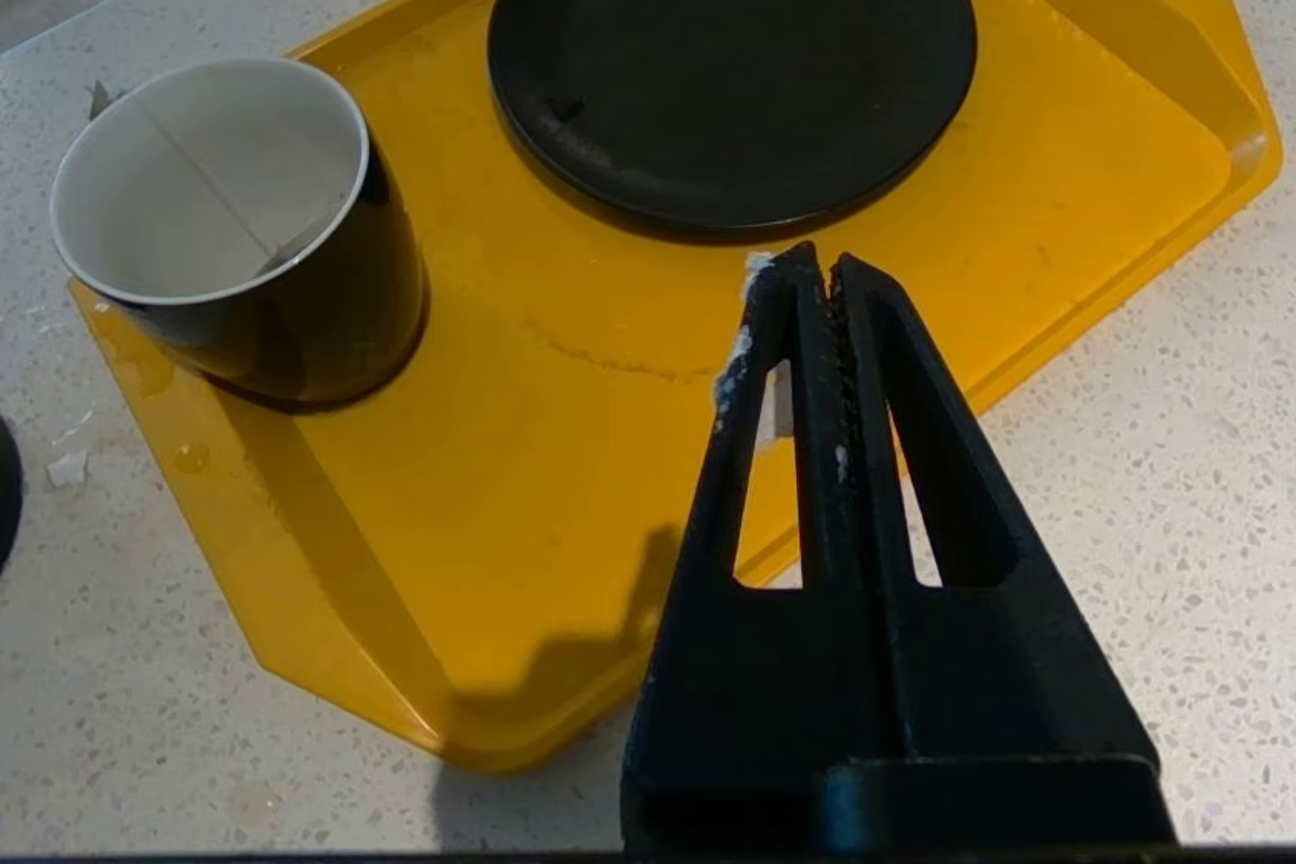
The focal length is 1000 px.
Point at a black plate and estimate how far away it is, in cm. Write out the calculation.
Position in the image: (736, 26)
Endpoints: (489, 65), (975, 33)
Apparent span = √((975 − 489)² + (65 − 33)²) = 487 px
Physical span ≈ 20.1 cm
Depth = focal length × physical span / apparent span = 1000 × 20.1 / 487 = 41.3 cm
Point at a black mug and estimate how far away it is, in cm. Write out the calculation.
Position in the image: (232, 225)
Endpoints: (161, 77), (313, 405)
Apparent span = √((313 − 161)² + (405 − 77)²) = 362 px
Physical span ≈ 11.2 cm
Depth = focal length × physical span / apparent span = 1000 × 11.2 / 362 = 30.9 cm
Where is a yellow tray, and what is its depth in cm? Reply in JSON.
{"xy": [435, 524], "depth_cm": 33.2}
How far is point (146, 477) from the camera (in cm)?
34.5
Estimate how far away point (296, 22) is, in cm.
44.6
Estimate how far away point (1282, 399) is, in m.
0.352
